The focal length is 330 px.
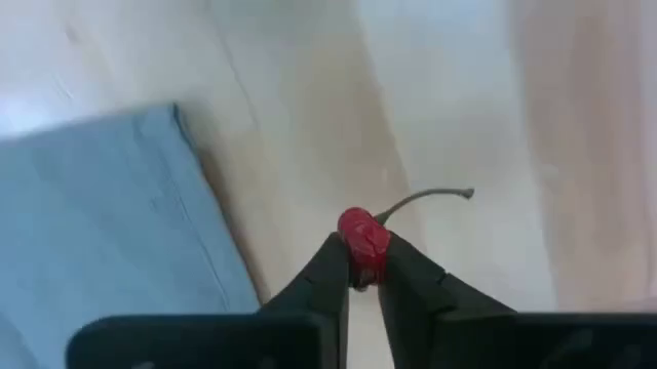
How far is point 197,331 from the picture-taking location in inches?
1.37

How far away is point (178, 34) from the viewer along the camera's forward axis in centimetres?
11.1

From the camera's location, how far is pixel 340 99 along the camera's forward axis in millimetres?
115

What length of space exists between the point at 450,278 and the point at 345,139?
0.210ft

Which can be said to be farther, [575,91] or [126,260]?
[126,260]

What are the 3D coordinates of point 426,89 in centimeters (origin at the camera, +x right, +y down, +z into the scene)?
(3.3, -3.3, 11.2)

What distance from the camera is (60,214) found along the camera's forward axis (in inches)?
5.31

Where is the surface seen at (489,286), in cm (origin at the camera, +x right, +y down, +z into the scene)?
(6.6, 4.1, 13.6)

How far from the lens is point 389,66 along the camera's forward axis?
0.363 ft

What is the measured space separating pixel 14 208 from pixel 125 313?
6.2 centimetres

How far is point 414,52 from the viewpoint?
0.357 ft

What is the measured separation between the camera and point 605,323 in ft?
0.113

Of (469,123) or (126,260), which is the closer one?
(469,123)

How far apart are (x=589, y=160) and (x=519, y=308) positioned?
65 mm

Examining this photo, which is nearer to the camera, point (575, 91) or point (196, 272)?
point (575, 91)

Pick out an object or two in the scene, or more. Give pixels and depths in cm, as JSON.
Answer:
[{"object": "small red cherry", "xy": [364, 241], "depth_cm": 9.4}]

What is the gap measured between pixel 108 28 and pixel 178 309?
0.114 m

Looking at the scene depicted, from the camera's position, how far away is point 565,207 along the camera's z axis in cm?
12.3
